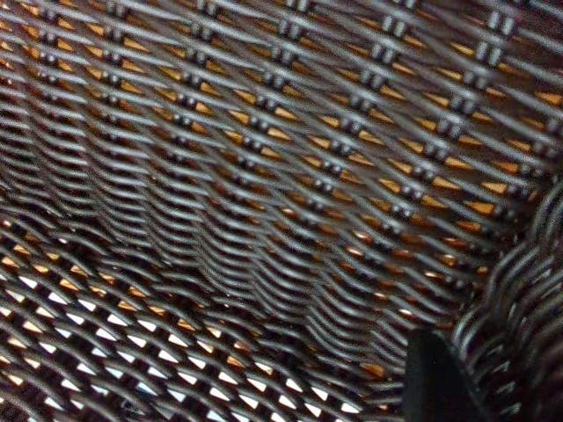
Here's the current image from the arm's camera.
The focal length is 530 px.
### Which is closer to where the photo was taken from, pixel (x=441, y=371) or pixel (x=526, y=348)? Tell me briefly.
Looks like pixel (x=441, y=371).

### Using depth, how far is pixel (x=429, y=351) from pixel (x=446, y=356)? (in centimetres) Tell me briefly.
About 0.4 cm.

### From this vantage point, how far off is pixel (x=446, y=356)? (in centimetres) Answer in a sentence.
It's roughly 10.6 cm from the lens.

### Find the depth of pixel (x=286, y=267). (in centimetres) Answer in a sentence.
That's 19.1 cm.

### Give me the depth of pixel (x=439, y=363). (in centimetres) Tell me briefly.
About 10.4 cm from the camera.

### How far does the camera sit from pixel (x=429, y=351)? (in centimetres) Tell me briefly.
Roughly 10.9 cm from the viewpoint.

### what is distance of pixel (x=453, y=385) to the camera
(in centimetres) Tell me briefly.
9.6 cm.

